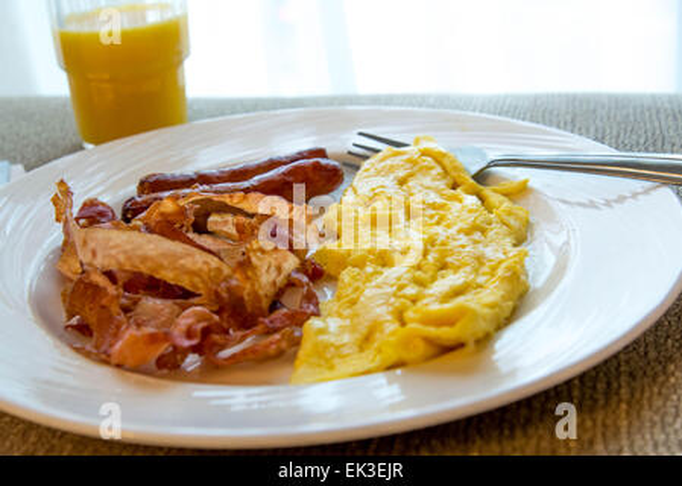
I'd like the distance from the camera to the browned sausage seen at (262, 184). A rough figure will do.
51 cm.

How far is the scrambled egg seen at (413, 265) from me, looking through this camera? A rough figure will do.
44 cm.

What is the depth value of the spot at pixel (590, 161)? A rough figure will do.
49 cm.

